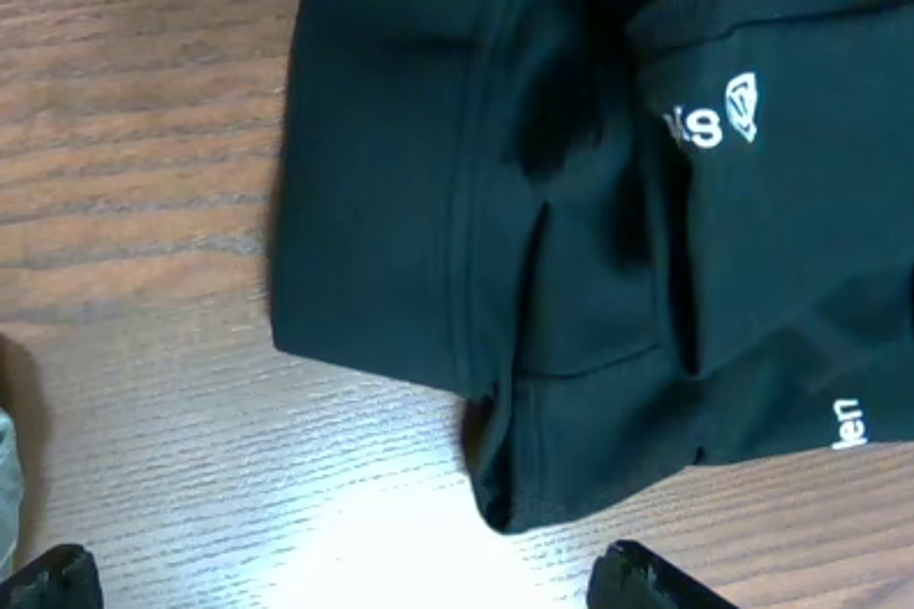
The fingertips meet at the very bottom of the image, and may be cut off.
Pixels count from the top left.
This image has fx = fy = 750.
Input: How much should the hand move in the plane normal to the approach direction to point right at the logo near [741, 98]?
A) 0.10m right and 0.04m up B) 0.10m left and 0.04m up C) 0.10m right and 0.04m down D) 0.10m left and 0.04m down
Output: A
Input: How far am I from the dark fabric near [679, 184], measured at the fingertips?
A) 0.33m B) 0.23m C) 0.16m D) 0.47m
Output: C
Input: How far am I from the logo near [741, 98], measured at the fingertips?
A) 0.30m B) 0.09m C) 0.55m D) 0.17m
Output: D
